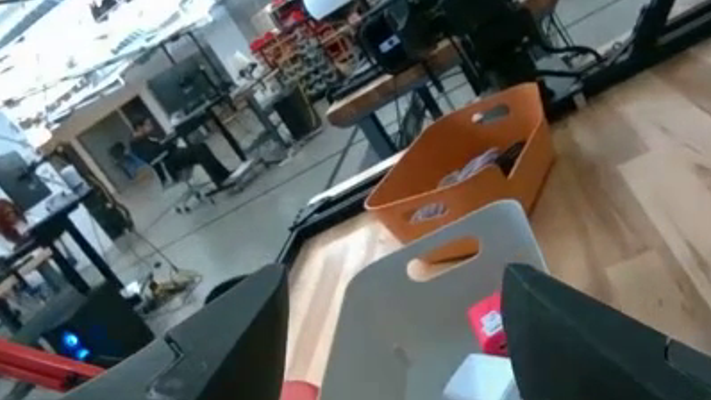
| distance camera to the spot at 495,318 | 37.5 cm |
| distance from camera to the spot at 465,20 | 57.3 cm |
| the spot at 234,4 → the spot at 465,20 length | 456.2 cm |
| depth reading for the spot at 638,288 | 37.9 cm |
